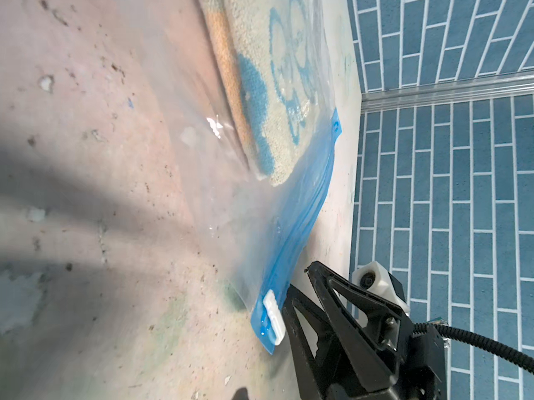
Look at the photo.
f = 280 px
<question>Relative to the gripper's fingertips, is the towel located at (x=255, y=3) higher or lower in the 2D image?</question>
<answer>Higher.</answer>
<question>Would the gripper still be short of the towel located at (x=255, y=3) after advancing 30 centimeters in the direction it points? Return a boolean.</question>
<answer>False</answer>
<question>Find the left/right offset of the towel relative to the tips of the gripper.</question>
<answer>Left by 2.1 centimeters.</answer>
